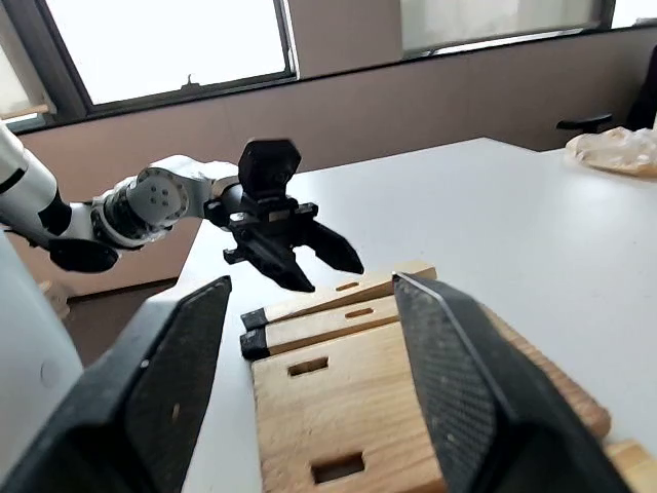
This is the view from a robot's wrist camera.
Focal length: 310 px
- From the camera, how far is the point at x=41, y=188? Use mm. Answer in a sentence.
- It's roughly 318 millimetres from the lens.
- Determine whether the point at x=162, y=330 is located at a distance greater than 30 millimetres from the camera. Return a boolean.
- true
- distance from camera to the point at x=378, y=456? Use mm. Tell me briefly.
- Roughly 191 millimetres from the viewpoint.
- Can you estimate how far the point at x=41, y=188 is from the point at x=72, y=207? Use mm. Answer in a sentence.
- It's about 34 millimetres.
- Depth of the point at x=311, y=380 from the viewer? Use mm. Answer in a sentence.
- I'd estimate 252 millimetres.
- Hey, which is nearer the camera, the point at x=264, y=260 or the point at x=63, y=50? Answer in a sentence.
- It looks like the point at x=264, y=260 is nearer.
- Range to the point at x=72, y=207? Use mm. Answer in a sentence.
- I'd say 346 millimetres.
